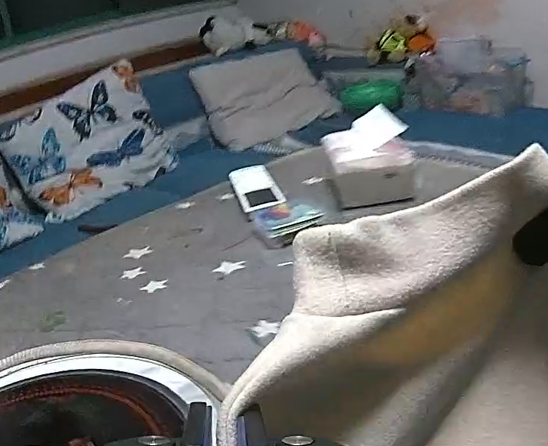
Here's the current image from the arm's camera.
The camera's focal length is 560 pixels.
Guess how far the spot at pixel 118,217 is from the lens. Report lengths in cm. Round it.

around 176 cm

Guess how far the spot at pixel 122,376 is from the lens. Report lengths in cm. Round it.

around 39 cm

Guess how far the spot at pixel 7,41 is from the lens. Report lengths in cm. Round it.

around 260 cm

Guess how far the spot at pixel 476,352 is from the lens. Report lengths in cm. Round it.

around 20 cm

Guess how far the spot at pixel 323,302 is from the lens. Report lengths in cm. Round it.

around 17 cm

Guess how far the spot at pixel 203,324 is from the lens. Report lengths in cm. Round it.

around 43 cm

